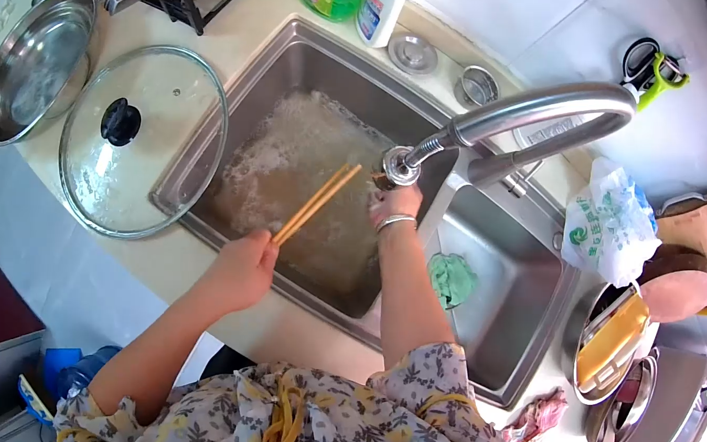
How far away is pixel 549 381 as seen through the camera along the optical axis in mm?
513

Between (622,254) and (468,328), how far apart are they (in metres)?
0.388

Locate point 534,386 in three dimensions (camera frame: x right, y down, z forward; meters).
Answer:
(0.360, 0.329, 0.501)

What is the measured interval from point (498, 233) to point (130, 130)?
0.742 meters

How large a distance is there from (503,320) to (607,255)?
0.305m

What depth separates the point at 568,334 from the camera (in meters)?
0.493

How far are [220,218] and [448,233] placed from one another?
0.478 meters

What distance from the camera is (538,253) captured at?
682mm

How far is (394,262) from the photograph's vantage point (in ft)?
1.369

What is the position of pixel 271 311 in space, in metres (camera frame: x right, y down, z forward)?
(-0.112, 0.124, 0.419)

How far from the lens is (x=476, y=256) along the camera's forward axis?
70.2 centimetres

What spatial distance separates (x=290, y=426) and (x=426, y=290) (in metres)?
0.239

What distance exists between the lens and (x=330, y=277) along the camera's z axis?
589 millimetres

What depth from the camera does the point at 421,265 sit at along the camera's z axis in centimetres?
40.8

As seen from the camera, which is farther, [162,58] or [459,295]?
[459,295]

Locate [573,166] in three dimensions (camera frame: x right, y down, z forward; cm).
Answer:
(44.1, -10.3, 52.6)

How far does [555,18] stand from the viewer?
1.021ft

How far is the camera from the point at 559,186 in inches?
21.12

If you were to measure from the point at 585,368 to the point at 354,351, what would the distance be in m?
0.410
